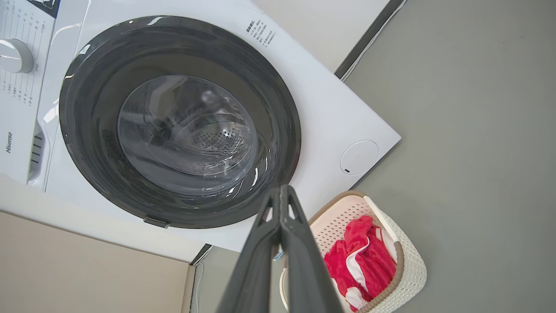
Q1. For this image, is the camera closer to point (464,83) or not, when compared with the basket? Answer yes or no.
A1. No

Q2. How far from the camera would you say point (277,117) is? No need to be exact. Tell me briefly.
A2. Looking through the camera, point (277,117) is about 18 in away.

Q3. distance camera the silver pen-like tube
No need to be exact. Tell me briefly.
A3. No silver pen-like tube in view, so I can't say.

